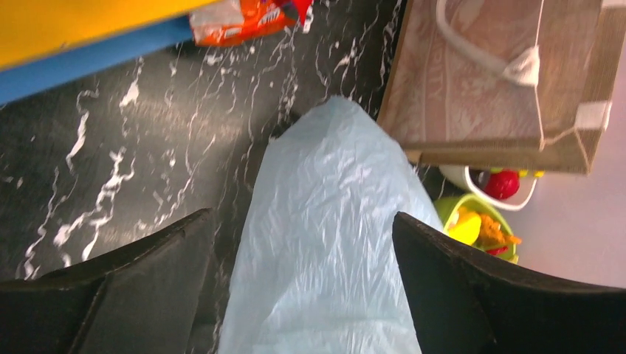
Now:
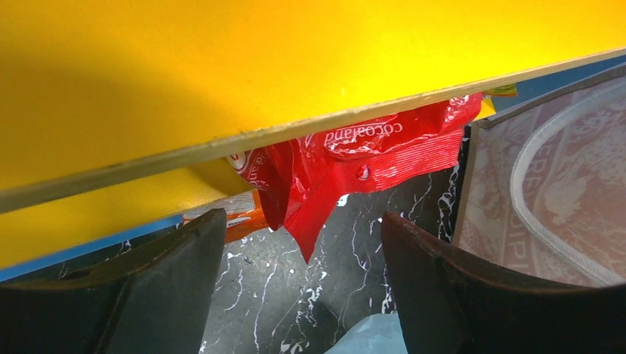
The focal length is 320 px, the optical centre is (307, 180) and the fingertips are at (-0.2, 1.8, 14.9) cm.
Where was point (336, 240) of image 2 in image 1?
[304, 59]
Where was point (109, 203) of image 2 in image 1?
out of view
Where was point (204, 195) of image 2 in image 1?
out of view
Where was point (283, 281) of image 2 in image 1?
[265, 92]
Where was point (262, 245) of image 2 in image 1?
[247, 63]
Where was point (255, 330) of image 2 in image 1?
[249, 127]
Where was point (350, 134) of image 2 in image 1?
out of view
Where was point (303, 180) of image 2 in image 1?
out of view
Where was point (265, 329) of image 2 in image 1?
[256, 125]
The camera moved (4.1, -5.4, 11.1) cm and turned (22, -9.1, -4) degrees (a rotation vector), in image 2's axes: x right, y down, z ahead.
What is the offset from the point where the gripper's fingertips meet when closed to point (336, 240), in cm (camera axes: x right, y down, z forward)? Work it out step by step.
In image 1: (304, 59)
Lens distortion: small
Corrected for the turn = (304, 59) rotated by (-22, 9.1, 4) degrees = (358, 189)
Parallax in y = 189 − 240 = -51 px
Pixels from centre = 189 − 180 = 9 px
Depth = (focal length × move down − pixels from centre × move ahead) / parallax = (320 × (-5.4) − 9 × 11.1) / (-51) = (-1728 − 99.9) / (-51) = -1827.9 / (-51) = 35.8 cm
Right of the camera = (x − centre x) × depth / focal length = (336 − 307) × 35.8 / 320 = 3.2 cm
Down from the camera = (y − centre y) × depth / focal length = (240 − 180) × 35.8 / 320 = 6.7 cm
Offset = (right, down, depth) − fingertips = (3.2, 6.7, 35.8) − (-0.2, 1.8, 14.9) = (3.4, 4.9, 20.9) cm
Between the fingers? no
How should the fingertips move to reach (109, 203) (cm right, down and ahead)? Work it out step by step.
In image 1: out of view, so can't triangulate
Depth ≈ 15.7 cm
Right of the camera = (x − centre x) × depth / focal length = (109 − 307) × 15.7 / 320 = -9.7 cm
Down from the camera = (y − centre y) × depth / focal length = (203 − 180) × 15.7 / 320 = 1.1 cm
Offset = (right, down, depth) − fingertips = (-9.7, 1.1, 15.7) − (-0.2, 1.8, 14.9) = (-9.5, -0.7, 0.8) cm
Between the fingers? no
